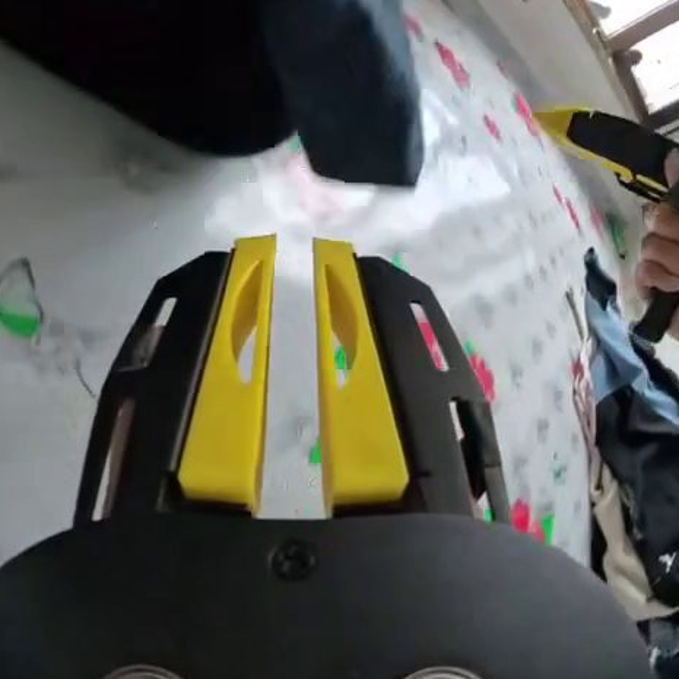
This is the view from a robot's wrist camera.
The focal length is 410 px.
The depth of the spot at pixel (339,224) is 17.3 in.
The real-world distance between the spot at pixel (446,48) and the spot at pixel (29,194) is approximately 43.6 in.
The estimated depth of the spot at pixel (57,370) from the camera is 8.7 in.
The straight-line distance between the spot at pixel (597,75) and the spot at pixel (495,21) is 24.2 in.
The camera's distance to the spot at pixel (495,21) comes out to 52.3 in.
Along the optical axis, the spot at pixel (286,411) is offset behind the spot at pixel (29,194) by 4.5 in.
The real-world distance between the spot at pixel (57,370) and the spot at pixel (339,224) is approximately 12.6 in.
